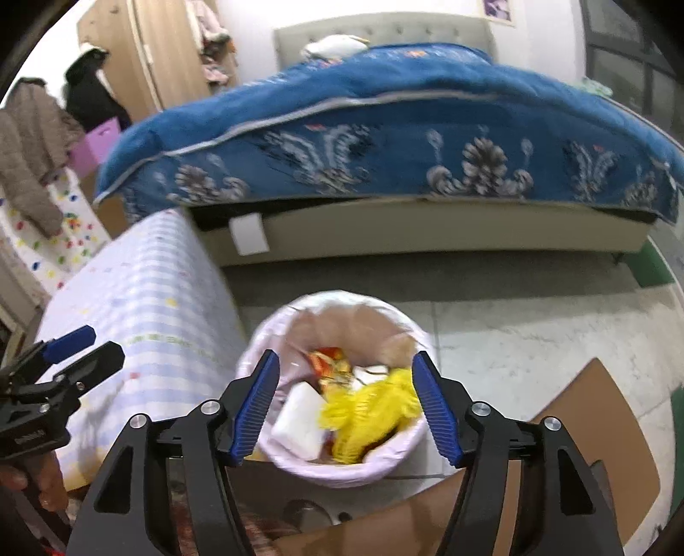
Prompt: Of point (425, 237) and point (271, 280), is the latter farther from the camera? Yes or no?
Response: yes

Prompt: Taking depth into account, what's the distance between point (325, 230) and point (248, 200) in centimeters?
Response: 19.3

Prompt: How much distance lies between point (425, 237) and point (384, 465), point to point in centimeters?
Response: 50.2

Prompt: I'd like to know the distance between point (188, 169) and point (498, 215). Answer in centimeters.
Response: 69.8

Prompt: Of point (248, 200) and point (384, 465), which is a longer way from the camera?
Response: point (248, 200)

Prompt: Say the depth of point (325, 230). Answer in centimeters.
Response: 60.4

